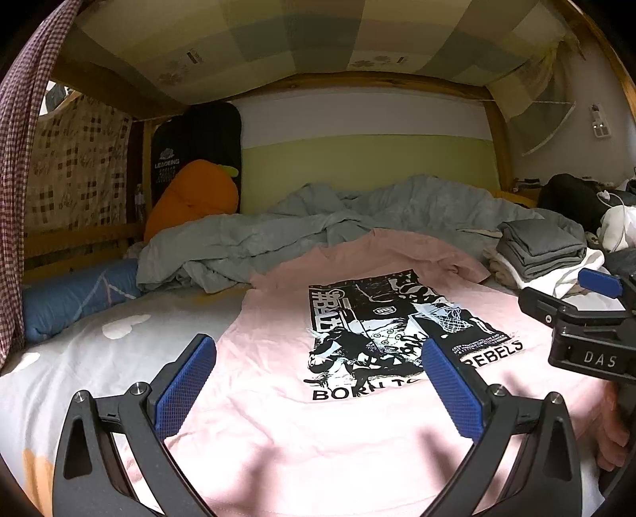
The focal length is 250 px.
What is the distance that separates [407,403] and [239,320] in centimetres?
29.0

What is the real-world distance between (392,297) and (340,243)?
24.8 cm

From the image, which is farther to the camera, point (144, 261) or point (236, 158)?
point (236, 158)

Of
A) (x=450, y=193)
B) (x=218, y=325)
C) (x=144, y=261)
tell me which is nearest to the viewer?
(x=218, y=325)

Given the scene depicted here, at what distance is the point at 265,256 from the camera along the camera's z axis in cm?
67.9

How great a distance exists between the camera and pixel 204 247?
66.3cm

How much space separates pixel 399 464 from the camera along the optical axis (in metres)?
0.111

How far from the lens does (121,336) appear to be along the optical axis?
31.5cm

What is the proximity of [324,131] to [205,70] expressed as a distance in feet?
2.061

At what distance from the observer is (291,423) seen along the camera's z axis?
163 mm

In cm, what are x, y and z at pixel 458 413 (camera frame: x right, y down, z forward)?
(5.0, 5.3, 6.5)

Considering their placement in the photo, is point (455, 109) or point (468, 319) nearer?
point (468, 319)

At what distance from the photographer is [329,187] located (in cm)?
98.6

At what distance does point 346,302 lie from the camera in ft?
1.485

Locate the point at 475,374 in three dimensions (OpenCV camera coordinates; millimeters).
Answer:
(58, 40, 69)

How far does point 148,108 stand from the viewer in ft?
2.824

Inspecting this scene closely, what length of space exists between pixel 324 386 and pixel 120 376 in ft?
0.819

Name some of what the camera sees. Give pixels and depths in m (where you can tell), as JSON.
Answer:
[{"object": "pink T-shirt", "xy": [278, 330], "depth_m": 0.342}, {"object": "blue pillow", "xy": [76, 294]}]
